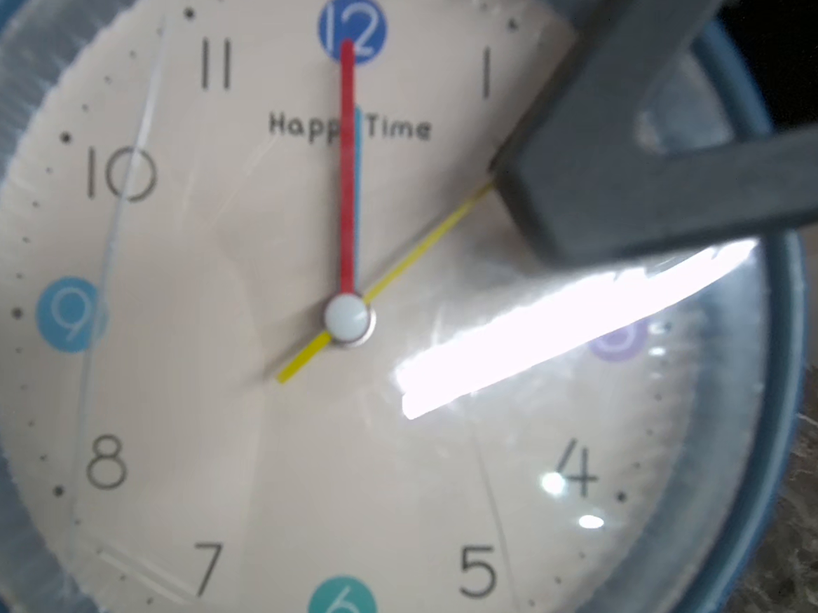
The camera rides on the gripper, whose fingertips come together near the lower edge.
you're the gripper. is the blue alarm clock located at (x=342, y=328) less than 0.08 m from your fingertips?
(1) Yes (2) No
(1)
